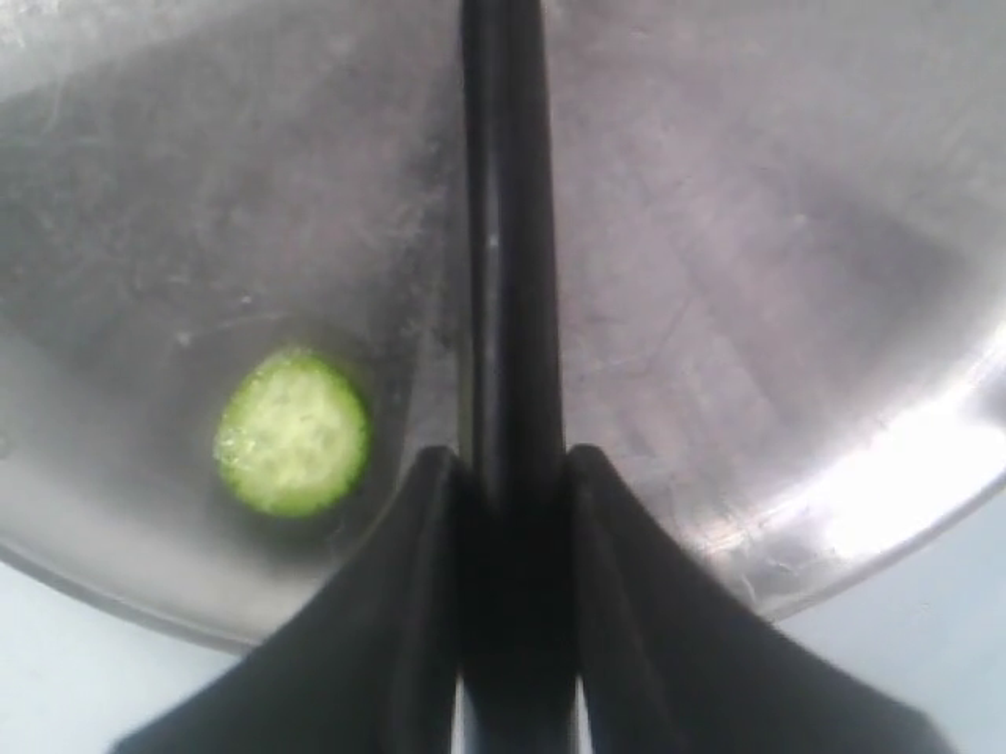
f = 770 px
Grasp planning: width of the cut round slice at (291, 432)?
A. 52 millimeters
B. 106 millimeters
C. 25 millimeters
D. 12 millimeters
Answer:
C. 25 millimeters
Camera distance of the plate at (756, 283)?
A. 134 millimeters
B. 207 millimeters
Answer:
A. 134 millimeters
